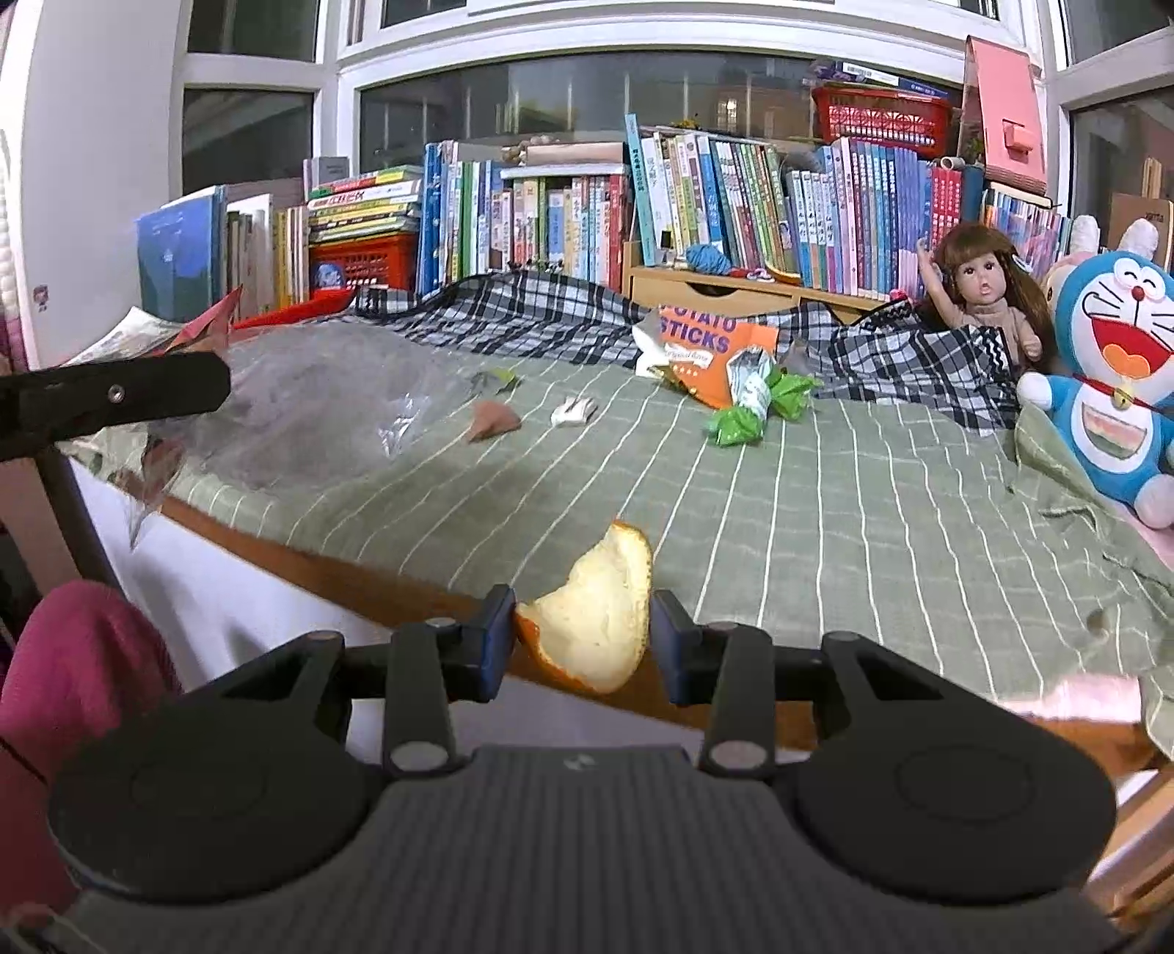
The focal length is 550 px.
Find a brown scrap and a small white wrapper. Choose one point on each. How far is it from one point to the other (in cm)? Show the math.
Brown scrap: at (491, 424), depth ~ 42.4 cm
Small white wrapper: at (572, 412), depth ~ 45.0 cm
Gap across the image ~ 6.4 cm
Depth gap = 45.0 - 42.4 = 2.6 cm
Total distance = sqrt(gap across the image**2 + depth gap**2) = sqrt(6.4**2 + 2.6**2) = 6.9 cm
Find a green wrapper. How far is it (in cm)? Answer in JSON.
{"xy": [755, 412], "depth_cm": 41.7}
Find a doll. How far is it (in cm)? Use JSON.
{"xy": [982, 287], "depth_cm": 49.9}
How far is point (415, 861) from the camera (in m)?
0.04
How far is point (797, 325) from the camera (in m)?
0.70
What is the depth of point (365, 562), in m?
0.28
